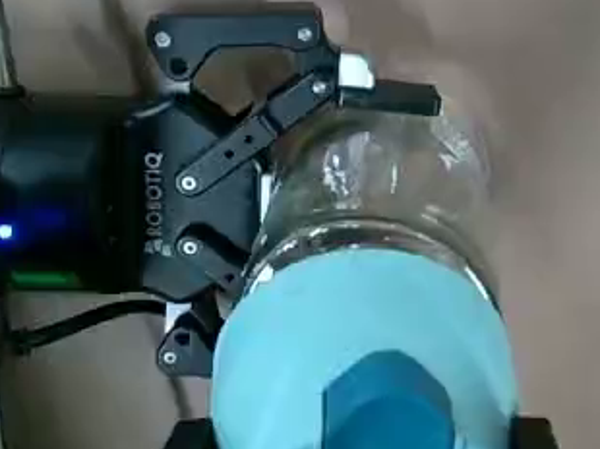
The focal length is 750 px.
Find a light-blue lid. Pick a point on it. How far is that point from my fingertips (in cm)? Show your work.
Where the fingertips would meet: pixel (367, 443), depth: about 15.6 cm
Light-blue lid: pixel (370, 432), depth: about 11.6 cm
Ahead = object depth - fingertip depth = 11.6 - 15.6 = -4.0 cm
Right of the fingertips: about 0.3 cm
Down from the fingertips: about -1.6 cm
Distance = sqrt(ahead^2 + right^2 + down^2) = sqrt((-4.0)^2 + 0.3^2 + (-1.6)^2) = 4.3 cm
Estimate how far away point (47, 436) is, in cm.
35.6
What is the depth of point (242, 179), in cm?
26.9
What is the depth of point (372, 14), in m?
0.30
